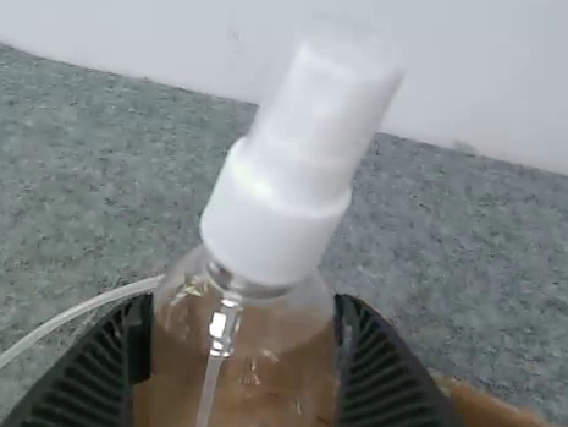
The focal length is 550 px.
the spot at pixel (187, 115) z-depth (metres) ... 0.332
the spot at pixel (205, 7) depth (from camera) (metres) ... 0.317
the spot at pixel (204, 126) camera depth (metres) ... 0.326
distance from camera to the spot at pixel (566, 275) (metres) ... 0.275
camera range to the spot at pixel (111, 114) (metres) ... 0.330
camera range to the spot at pixel (527, 12) (metres) ... 0.275
